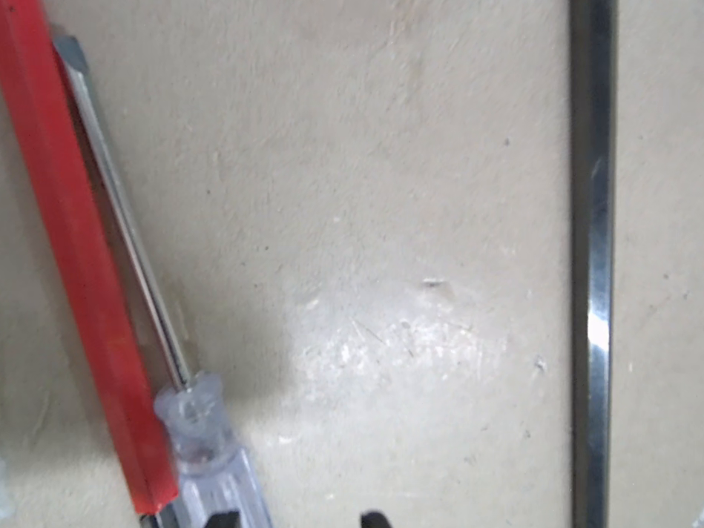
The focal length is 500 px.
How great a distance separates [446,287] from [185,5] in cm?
8.7

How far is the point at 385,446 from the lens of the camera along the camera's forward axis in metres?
0.14

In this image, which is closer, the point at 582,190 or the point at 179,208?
the point at 179,208

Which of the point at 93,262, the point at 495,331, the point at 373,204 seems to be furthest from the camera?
the point at 495,331

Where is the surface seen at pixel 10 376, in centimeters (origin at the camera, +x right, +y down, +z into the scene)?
(-7.5, 2.3, 10.1)

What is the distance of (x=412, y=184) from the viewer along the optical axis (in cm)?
12.2

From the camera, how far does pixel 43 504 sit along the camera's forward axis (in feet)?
0.36

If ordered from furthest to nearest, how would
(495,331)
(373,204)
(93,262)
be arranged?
(495,331), (373,204), (93,262)

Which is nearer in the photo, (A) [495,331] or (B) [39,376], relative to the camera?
(B) [39,376]

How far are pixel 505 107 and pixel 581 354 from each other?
0.227 ft

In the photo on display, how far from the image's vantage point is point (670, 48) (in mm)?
138

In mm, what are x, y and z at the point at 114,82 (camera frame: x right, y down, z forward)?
(-48, -34, 95)

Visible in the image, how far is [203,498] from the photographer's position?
0.11m

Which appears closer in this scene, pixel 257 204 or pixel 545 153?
pixel 257 204

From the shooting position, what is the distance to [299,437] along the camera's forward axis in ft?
0.42

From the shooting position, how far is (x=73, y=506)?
0.370 ft

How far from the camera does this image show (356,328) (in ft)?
0.41

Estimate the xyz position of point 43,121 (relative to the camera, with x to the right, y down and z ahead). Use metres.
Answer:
(-0.056, -0.024, 0.084)

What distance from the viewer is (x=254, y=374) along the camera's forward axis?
0.394 ft

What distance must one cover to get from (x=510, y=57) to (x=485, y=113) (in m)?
0.01

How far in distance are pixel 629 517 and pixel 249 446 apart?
13.3 centimetres

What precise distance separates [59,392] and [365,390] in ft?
0.24

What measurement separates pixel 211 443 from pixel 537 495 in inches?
4.18
